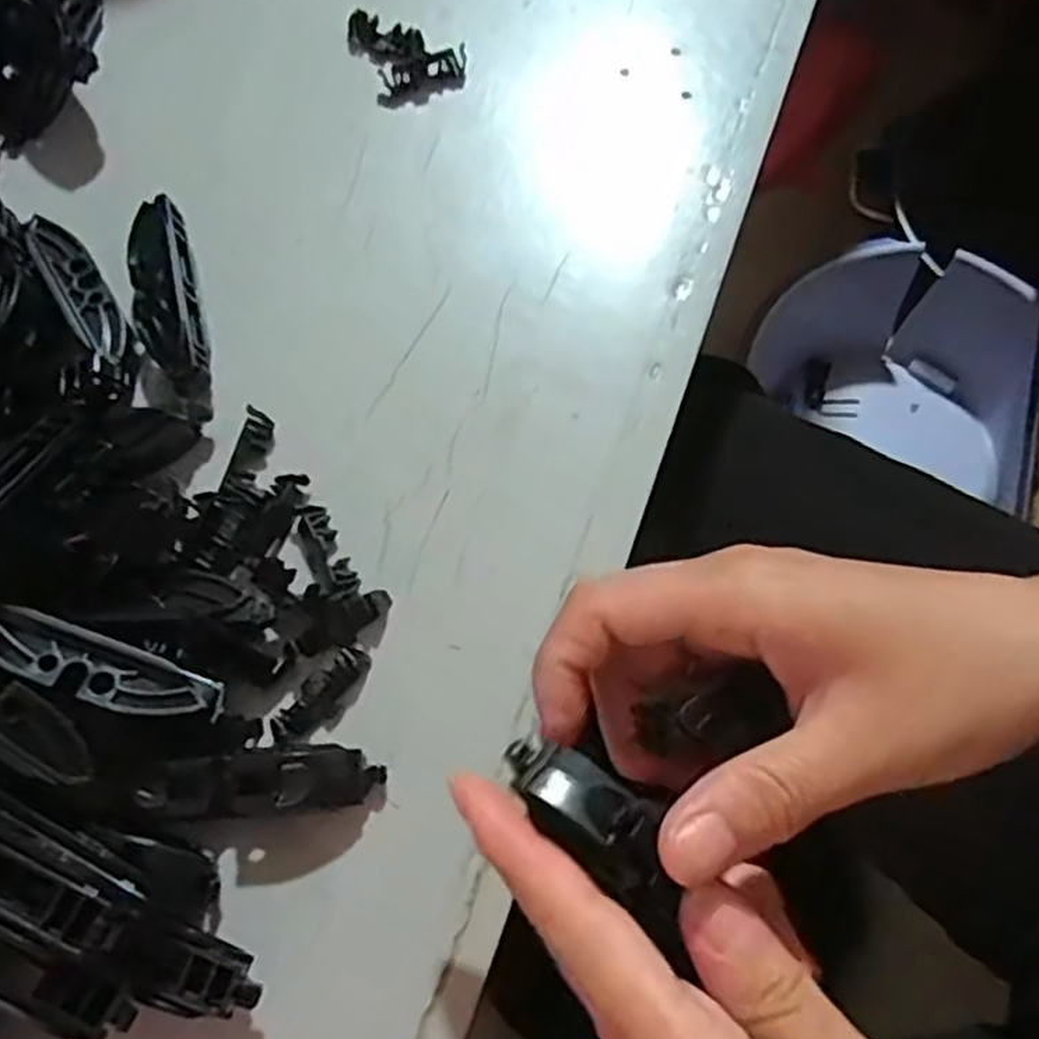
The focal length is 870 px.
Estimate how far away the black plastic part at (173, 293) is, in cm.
31.1
